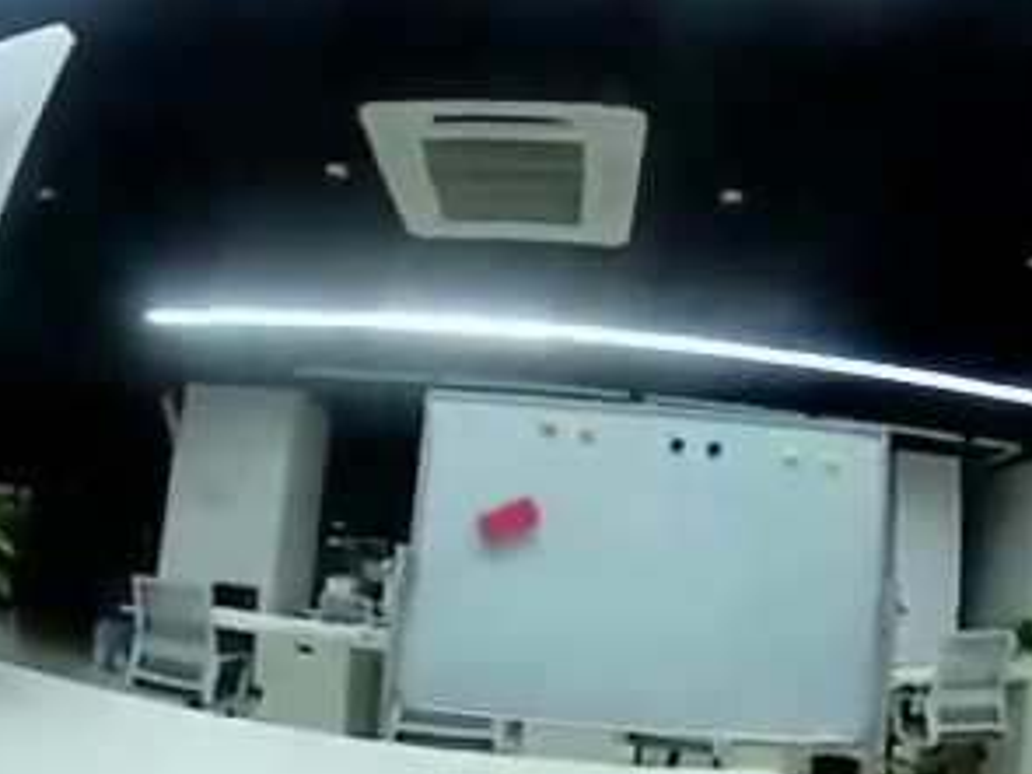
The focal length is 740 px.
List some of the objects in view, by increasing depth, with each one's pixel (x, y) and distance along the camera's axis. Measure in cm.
- whiteboard: [606, 565]; 130.3 cm
- red whiteboard eraser: [509, 520]; 132.6 cm
- white office chair: [176, 649]; 315.9 cm

